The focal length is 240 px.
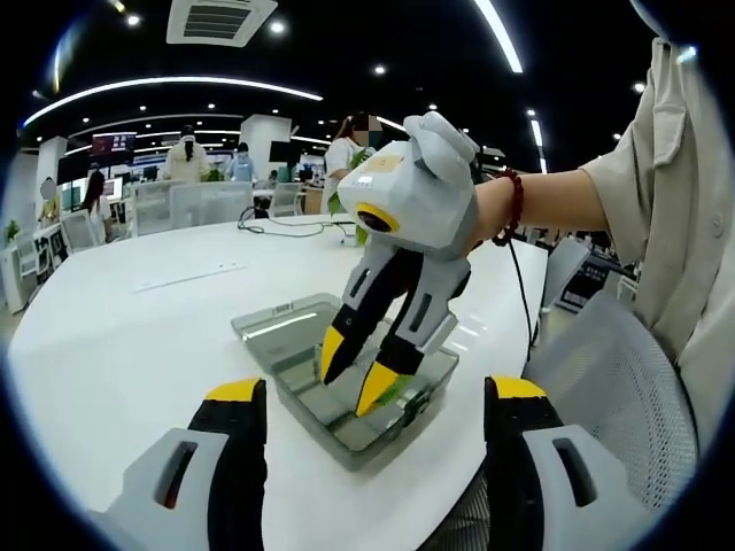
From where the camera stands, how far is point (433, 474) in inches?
5.88

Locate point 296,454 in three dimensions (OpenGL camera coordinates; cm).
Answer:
(-6.5, -15.3, -15.6)

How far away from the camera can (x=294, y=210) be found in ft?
10.06

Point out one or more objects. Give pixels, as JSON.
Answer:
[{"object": "box", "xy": [343, 443]}]

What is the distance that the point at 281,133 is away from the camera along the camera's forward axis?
182.93 inches

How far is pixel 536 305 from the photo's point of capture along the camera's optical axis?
0.51 metres

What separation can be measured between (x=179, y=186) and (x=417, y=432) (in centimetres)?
118.5

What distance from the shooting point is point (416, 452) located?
0.17 metres

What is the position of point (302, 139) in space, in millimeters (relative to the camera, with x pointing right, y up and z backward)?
(-1773, 3399, -5246)

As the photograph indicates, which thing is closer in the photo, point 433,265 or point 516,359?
point 433,265

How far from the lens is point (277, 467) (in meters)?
0.14

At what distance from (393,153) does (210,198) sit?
3.685ft

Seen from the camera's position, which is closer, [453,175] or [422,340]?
[453,175]

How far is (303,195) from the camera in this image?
4052 millimetres

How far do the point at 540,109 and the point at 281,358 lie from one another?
4864 millimetres

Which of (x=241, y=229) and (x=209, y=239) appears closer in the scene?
(x=209, y=239)

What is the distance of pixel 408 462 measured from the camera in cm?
16.2

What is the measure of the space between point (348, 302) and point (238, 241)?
665 mm
